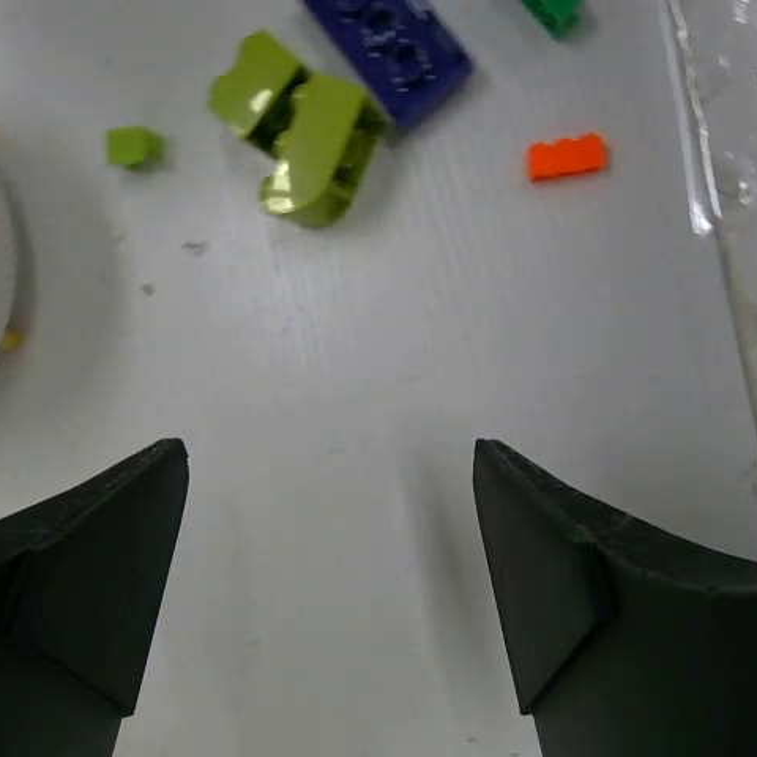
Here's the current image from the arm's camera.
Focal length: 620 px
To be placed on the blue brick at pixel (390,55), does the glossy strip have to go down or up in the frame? up
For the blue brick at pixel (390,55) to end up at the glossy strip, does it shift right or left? right
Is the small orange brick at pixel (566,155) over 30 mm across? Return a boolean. false
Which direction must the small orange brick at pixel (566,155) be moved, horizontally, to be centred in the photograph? left
